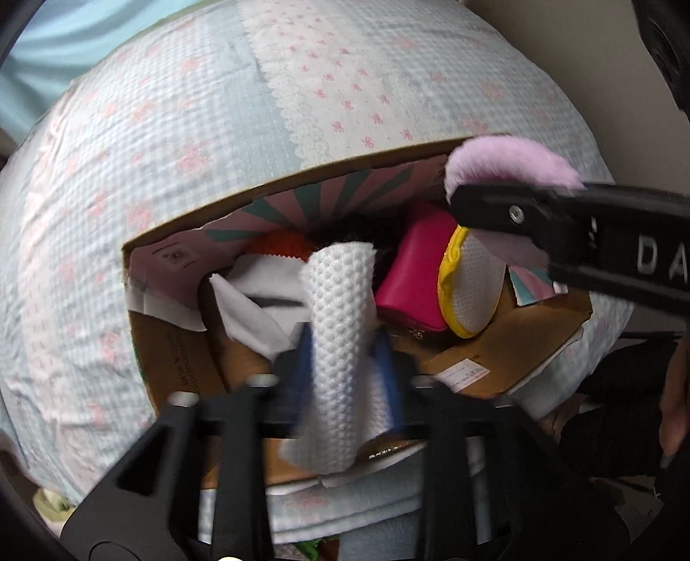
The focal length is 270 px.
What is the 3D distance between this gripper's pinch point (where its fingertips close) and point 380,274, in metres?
0.09

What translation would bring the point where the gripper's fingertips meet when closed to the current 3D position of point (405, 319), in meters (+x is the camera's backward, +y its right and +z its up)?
(-0.071, 0.047, -0.009)

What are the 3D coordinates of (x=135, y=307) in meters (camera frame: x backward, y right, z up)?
(-0.133, -0.138, -0.029)

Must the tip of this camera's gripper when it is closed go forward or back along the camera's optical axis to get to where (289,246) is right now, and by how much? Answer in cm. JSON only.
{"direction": "forward", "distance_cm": 5.8}

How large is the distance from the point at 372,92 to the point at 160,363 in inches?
14.10

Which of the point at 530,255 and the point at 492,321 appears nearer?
the point at 530,255

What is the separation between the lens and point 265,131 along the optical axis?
0.27 meters

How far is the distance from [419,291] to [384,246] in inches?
1.79

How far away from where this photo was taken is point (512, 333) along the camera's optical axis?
0.18 meters

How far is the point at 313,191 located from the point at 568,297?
21.8 cm

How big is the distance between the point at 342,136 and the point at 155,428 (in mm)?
297

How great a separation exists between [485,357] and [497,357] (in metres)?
0.01

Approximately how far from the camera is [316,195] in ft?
0.58

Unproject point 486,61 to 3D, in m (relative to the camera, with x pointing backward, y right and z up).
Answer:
(-0.320, 0.252, 0.360)

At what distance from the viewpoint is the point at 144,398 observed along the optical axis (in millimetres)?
198

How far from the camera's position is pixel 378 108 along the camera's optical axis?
0.28 meters

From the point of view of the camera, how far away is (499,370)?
0.14 m

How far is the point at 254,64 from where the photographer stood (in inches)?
11.25

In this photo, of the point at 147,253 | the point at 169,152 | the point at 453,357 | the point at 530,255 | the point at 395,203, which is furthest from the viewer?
the point at 169,152

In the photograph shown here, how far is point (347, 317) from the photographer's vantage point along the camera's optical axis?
0.09m

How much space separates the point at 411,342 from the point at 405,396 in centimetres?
15.8

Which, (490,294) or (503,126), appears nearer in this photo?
(490,294)

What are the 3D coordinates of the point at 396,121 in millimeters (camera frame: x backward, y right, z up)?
(-280, 61, 169)

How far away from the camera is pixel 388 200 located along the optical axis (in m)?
0.21

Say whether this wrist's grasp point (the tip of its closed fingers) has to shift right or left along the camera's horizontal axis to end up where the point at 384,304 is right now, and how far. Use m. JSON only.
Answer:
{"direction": "right", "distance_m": 0.029}

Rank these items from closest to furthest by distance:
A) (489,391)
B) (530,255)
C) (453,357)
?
(530,255) < (489,391) < (453,357)
